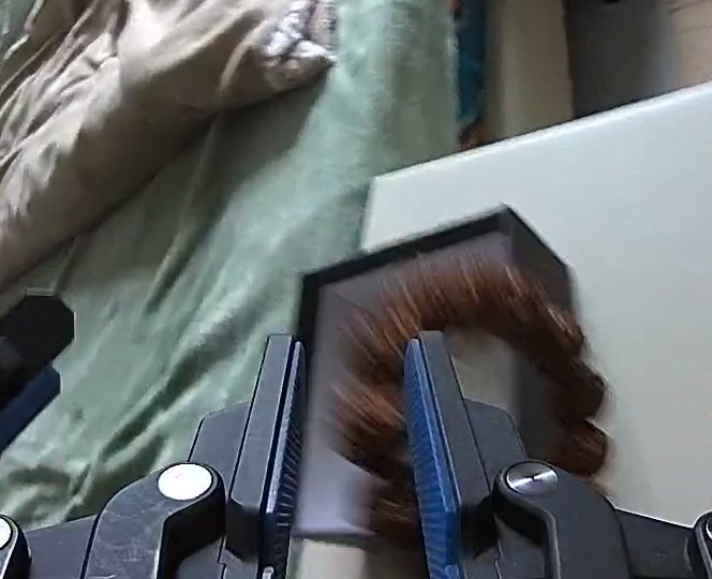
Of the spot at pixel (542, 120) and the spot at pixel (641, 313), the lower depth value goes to the spot at pixel (641, 313).
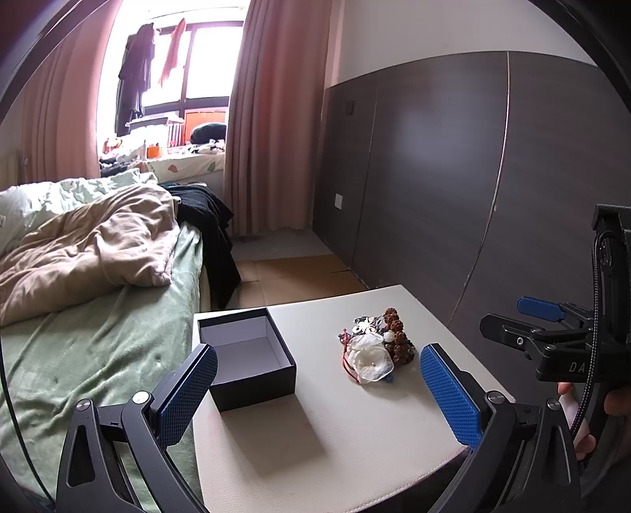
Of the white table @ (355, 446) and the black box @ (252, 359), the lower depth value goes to the white table.
